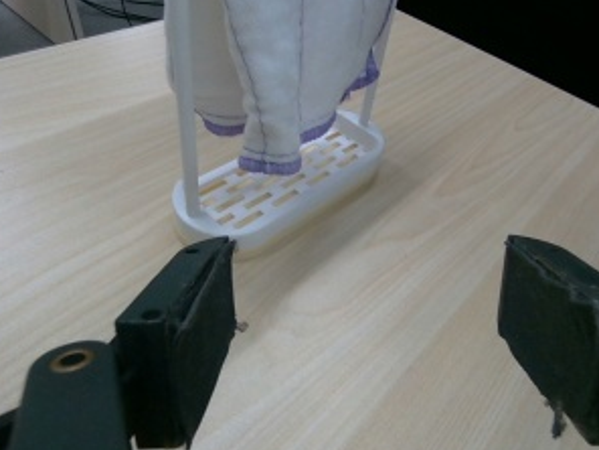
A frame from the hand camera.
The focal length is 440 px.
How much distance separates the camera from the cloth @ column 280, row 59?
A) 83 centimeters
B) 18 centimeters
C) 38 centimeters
B)
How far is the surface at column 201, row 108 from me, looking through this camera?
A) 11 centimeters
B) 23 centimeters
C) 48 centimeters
B)
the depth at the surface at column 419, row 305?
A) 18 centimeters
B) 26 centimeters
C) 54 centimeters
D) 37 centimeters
B)
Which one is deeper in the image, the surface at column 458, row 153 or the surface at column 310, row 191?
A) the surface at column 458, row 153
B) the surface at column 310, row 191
A)
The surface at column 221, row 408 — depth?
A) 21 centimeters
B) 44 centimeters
A)
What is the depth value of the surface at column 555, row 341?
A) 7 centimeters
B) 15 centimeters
A)
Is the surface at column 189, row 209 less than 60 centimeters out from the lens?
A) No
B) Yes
B)
